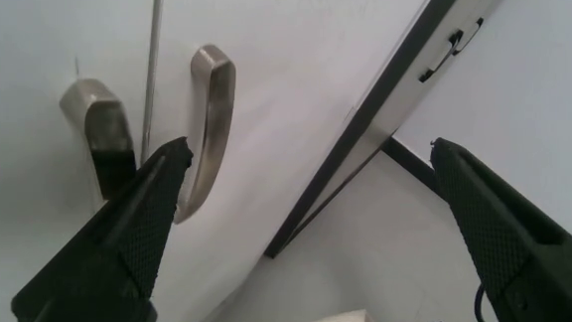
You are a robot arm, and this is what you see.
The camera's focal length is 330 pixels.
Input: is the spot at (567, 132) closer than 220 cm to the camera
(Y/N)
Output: Y
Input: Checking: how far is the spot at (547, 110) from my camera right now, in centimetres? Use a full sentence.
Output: The camera is separated from the spot at (547, 110) by 89.4 cm.
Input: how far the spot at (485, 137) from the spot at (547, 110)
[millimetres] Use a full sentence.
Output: A straight line from the spot at (485, 137) to the spot at (547, 110) would be 171 mm long.
